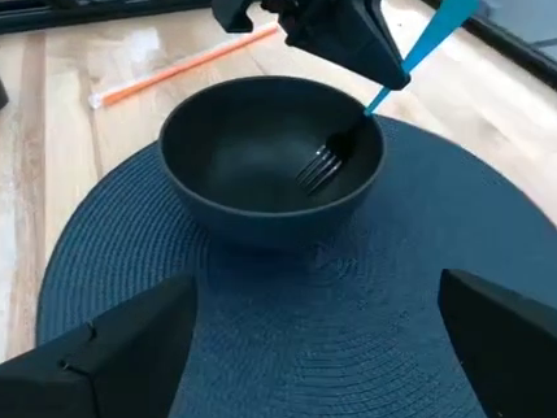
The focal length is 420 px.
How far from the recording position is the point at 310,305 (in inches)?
10.83

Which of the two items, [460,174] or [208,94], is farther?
[460,174]

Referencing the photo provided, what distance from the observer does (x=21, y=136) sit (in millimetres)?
394

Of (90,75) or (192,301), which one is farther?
(90,75)

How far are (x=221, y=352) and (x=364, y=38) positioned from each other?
0.703 feet

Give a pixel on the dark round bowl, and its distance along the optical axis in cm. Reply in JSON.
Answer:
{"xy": [273, 160], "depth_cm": 34.7}

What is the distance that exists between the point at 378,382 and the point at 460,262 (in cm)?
11.4

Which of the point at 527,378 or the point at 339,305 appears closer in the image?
the point at 527,378

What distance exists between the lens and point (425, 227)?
0.325 m

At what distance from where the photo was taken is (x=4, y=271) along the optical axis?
290 millimetres

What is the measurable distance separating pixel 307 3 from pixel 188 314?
0.737 feet

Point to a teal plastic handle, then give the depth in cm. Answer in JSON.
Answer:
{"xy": [439, 27], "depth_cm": 24.1}

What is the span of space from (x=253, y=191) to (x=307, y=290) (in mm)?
95

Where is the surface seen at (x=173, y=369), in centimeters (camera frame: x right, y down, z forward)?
(-2.2, 3.4, 8.9)

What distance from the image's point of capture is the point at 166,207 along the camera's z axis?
334 mm

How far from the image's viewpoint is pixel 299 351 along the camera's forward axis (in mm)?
254

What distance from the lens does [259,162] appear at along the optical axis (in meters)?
0.346

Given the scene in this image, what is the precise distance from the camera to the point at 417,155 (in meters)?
0.385

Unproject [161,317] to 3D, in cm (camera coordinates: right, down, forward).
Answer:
(-2.3, 2.1, 8.1)
